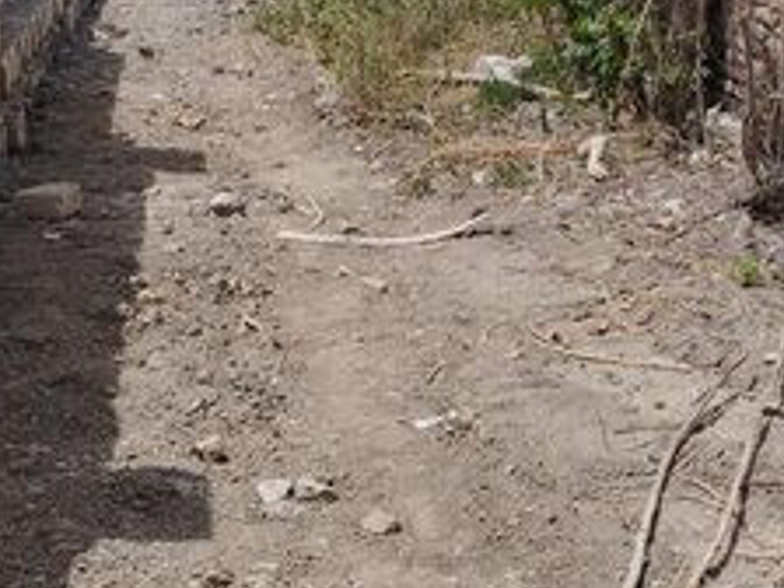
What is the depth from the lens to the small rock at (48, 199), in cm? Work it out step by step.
Opposite edges: (14, 204), (82, 200)
Real size parallel to the image plane ≈ 27.2 cm
Size in the image = √((82 − 14)² + (204 − 200)²) = 68 px
Focal length ≈ 1580 px
Distance = focal length × real size / size in the image = 1580 × 27.2 / 68 = 632.0 cm
